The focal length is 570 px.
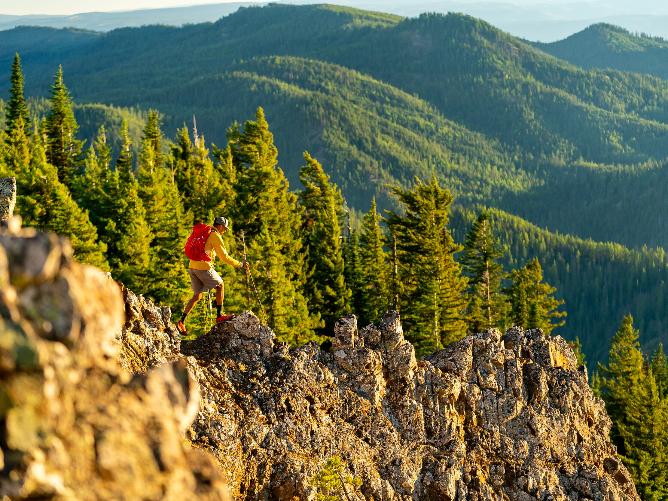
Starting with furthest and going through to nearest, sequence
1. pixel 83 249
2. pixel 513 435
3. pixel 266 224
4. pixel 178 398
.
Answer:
pixel 266 224, pixel 83 249, pixel 513 435, pixel 178 398

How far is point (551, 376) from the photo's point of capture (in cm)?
2864

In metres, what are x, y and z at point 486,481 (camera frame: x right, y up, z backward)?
(5.60, -8.46, -20.98)

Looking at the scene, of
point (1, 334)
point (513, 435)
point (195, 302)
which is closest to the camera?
point (1, 334)

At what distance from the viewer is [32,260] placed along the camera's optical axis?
14.7 ft

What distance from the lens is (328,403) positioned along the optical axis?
18.0 m

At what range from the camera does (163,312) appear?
17279mm

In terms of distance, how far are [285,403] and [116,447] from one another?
39.3ft

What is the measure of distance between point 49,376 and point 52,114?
7347cm

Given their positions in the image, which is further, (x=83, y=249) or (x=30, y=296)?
(x=83, y=249)

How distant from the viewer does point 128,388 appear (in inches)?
207

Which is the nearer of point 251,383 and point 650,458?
point 251,383

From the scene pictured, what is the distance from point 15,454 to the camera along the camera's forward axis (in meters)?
4.42

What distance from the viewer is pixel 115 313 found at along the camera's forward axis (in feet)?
17.1

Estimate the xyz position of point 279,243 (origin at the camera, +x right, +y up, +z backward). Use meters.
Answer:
(-4.30, 0.52, -45.09)

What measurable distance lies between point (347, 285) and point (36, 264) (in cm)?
4611

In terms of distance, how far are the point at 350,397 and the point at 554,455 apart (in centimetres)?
1155

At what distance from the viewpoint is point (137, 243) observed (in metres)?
39.5

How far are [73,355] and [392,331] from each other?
18204 millimetres

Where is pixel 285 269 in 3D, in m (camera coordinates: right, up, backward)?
(-3.75, -1.46, -44.74)

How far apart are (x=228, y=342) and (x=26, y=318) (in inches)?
510

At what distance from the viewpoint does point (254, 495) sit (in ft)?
45.8

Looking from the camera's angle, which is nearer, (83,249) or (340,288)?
(83,249)
